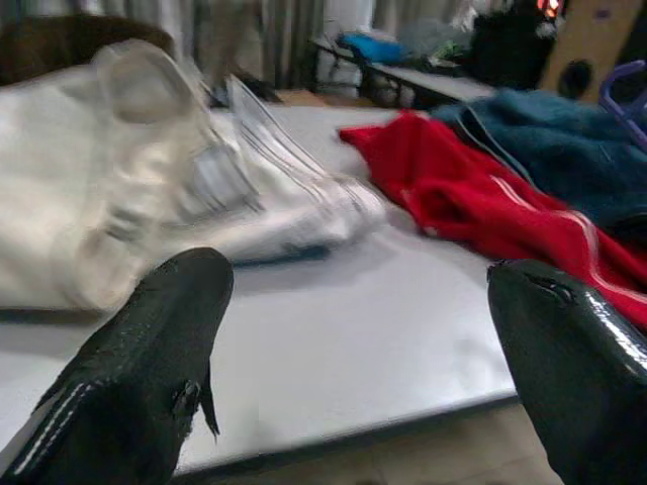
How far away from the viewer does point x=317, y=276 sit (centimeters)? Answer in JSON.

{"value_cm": 32.0}

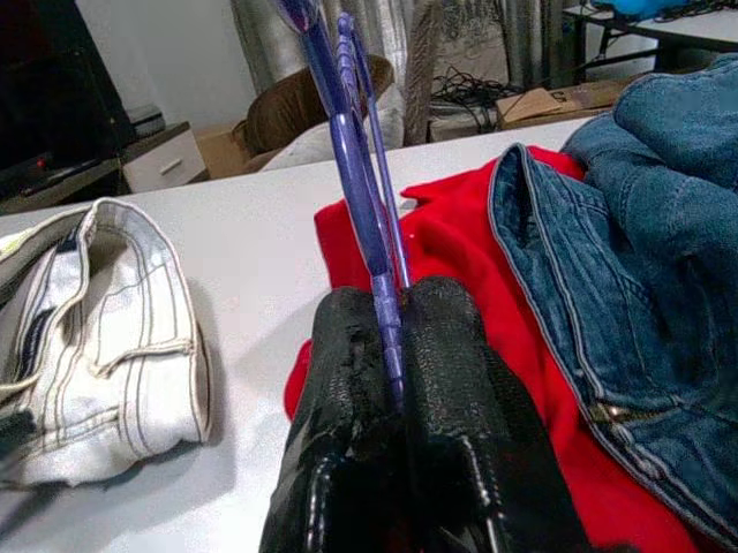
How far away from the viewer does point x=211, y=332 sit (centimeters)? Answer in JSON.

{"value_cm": 29.6}

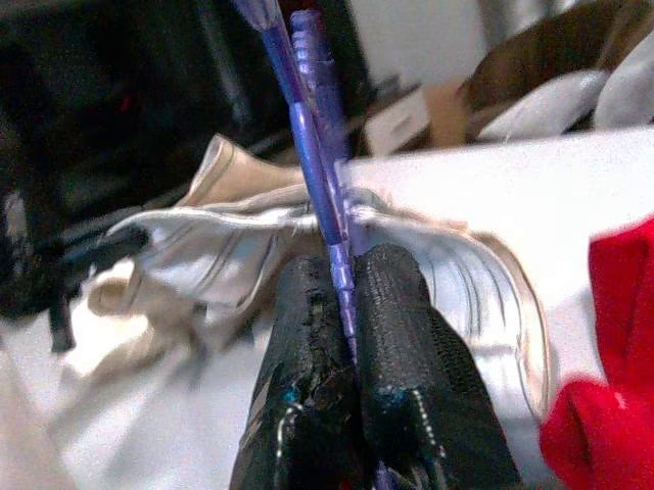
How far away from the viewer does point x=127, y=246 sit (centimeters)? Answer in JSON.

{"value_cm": 31.3}

